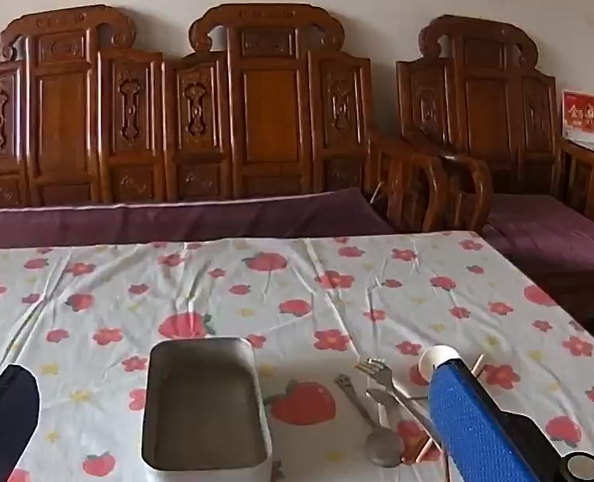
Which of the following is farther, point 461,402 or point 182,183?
point 182,183

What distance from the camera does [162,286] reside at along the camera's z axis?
789 millimetres

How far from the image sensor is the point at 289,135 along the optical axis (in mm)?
1578

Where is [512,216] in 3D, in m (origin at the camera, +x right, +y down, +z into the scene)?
(0.676, -0.072, 1.407)

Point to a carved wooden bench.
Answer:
(155, 135)

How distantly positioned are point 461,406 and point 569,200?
6.081 ft

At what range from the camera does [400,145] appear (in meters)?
1.381

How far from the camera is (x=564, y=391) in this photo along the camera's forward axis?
0.559m

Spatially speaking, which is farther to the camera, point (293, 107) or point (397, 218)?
point (293, 107)

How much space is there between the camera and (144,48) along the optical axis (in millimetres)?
1497

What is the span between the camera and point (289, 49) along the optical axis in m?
1.529

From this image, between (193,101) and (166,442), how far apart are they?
4.131 feet

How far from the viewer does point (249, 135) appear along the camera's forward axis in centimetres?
156.0

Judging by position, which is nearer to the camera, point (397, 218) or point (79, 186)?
point (397, 218)

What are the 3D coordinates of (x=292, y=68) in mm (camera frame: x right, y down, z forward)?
(-6, -571, 1541)

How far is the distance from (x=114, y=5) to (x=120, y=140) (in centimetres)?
47.9

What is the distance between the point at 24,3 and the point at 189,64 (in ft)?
2.154

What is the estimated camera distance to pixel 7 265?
2.697ft
